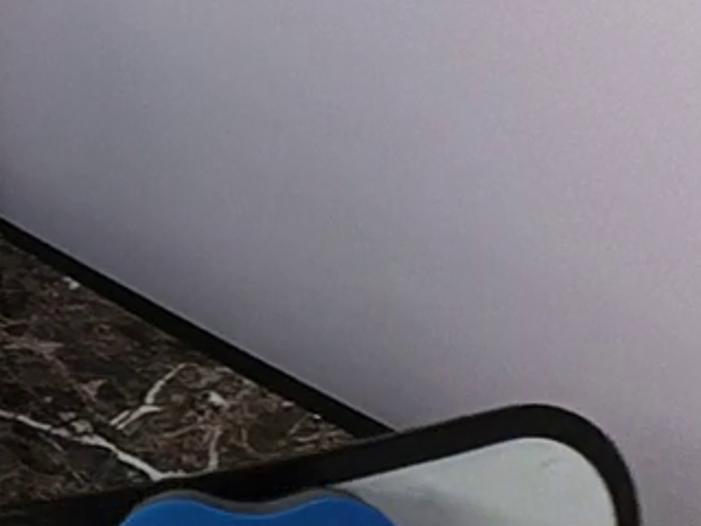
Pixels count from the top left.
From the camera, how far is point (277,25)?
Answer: 39.6 cm
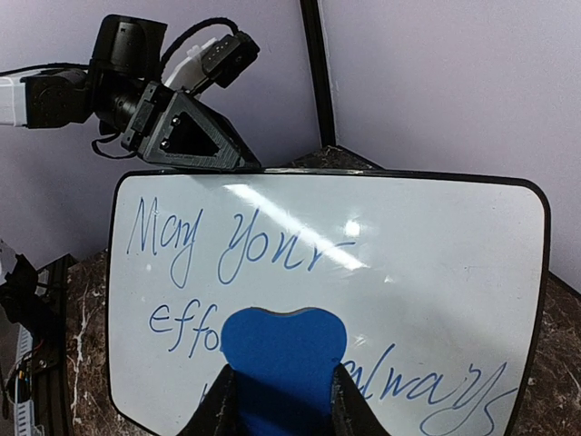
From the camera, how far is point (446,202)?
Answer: 20.1 cm
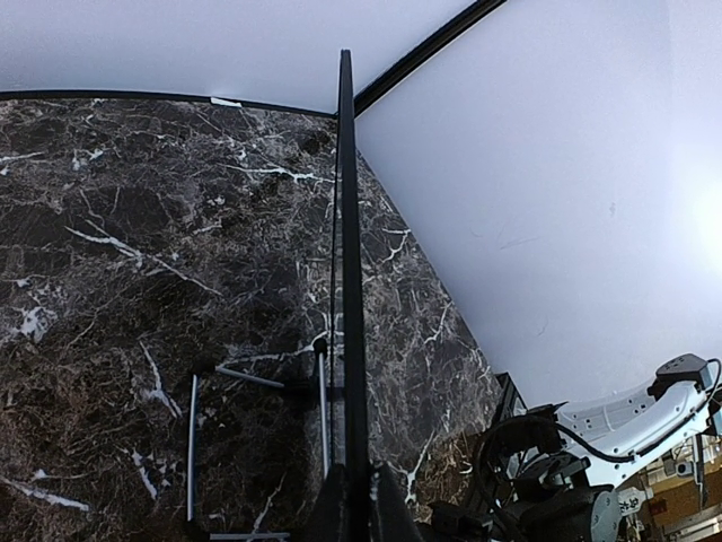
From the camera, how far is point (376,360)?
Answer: 51.2 cm
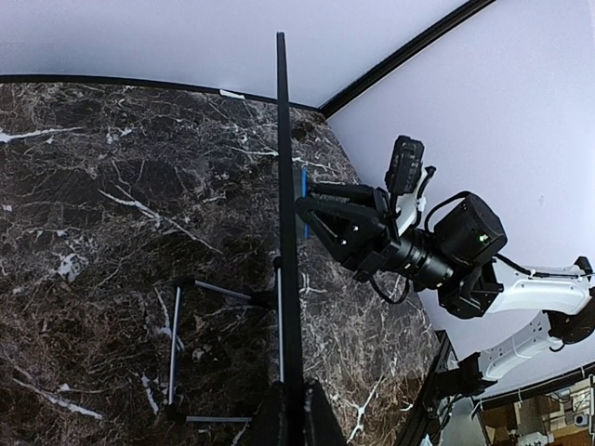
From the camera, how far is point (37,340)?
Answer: 20.0 cm
